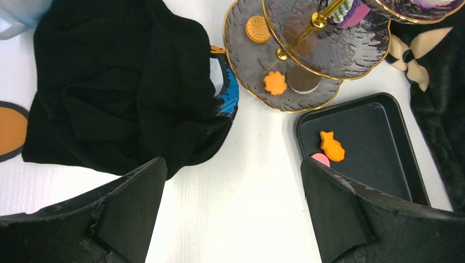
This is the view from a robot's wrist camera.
Seen from the camera, does reaching the white mug from its right put the hand between the round cookie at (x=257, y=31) and the white mug?
A) no B) yes
B
When listing objects in order starting from the image's right edge, does the round cookie come after or before the gripper?
A) after B) before
B
